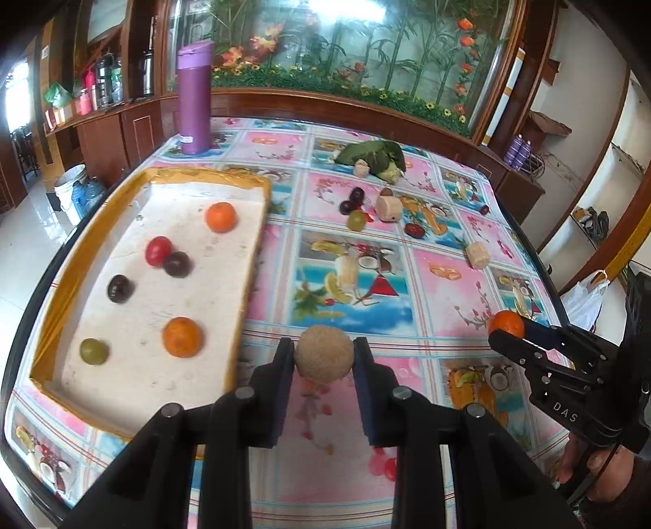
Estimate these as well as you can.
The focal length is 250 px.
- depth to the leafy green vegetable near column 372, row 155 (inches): 15.8
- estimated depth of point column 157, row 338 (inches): 6.9
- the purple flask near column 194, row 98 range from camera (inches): 11.8
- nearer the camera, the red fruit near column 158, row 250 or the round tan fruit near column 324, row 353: round tan fruit
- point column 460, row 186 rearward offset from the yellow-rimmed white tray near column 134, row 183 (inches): 9.7
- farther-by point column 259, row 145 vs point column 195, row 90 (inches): 5.4
